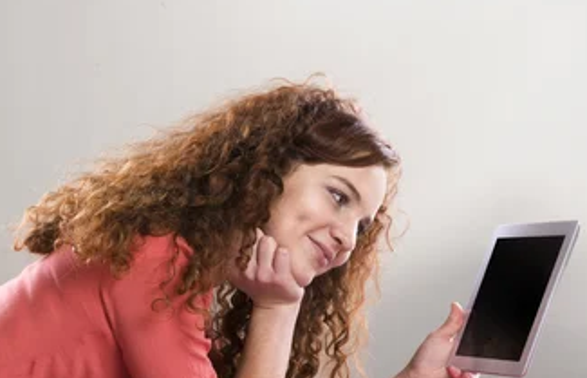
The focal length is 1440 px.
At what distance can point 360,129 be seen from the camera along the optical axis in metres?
2.37

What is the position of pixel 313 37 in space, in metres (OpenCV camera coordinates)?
(0.06, -0.46, 4.39)

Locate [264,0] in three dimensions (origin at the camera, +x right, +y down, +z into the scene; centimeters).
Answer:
(-9, -57, 436)

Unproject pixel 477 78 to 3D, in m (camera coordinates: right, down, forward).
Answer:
(0.56, -0.34, 4.42)

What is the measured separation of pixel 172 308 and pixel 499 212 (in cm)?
233

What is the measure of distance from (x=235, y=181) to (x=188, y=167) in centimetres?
9

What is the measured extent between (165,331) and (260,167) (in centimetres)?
35

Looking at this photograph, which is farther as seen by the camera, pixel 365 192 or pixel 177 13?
pixel 177 13

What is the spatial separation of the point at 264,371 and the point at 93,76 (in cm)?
216

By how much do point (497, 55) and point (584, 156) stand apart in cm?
41

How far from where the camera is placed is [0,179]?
421cm

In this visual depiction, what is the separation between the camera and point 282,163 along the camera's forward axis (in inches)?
92.1

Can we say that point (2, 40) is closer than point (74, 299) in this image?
No

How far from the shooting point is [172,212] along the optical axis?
227cm

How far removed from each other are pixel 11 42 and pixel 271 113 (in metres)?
2.05

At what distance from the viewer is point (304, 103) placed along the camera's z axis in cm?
243

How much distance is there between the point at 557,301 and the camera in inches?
168

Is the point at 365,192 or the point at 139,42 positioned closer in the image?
the point at 365,192

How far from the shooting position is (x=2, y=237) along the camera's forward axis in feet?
13.7

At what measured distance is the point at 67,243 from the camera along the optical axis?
230cm

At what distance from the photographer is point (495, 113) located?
4.41 meters
